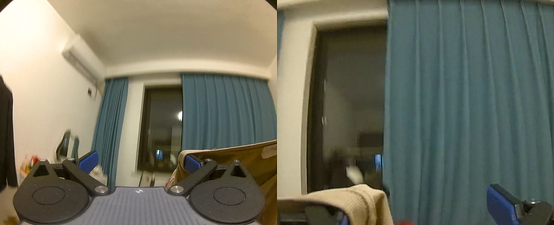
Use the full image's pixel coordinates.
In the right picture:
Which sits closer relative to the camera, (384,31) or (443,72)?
(443,72)

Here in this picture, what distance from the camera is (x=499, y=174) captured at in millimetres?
1433

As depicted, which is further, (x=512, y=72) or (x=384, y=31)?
(x=384, y=31)

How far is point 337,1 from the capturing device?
1927mm

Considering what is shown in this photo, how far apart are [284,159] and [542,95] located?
5.940 feet

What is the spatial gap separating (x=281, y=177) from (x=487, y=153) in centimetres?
146.0

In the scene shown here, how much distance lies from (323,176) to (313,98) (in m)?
0.60

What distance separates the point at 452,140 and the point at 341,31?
128.2cm

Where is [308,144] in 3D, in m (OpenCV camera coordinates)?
(-0.809, 0.232, 1.861)

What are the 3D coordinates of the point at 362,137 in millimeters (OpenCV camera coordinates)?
(-380, 173, 1856)

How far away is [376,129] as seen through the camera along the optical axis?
1845mm

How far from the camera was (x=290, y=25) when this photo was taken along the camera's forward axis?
1965 millimetres

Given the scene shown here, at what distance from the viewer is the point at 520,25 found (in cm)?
159.4

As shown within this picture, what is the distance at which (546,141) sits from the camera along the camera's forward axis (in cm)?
138.3

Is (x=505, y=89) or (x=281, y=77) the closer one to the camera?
(x=505, y=89)

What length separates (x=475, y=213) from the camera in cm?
143.8

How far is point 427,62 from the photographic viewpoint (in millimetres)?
1656
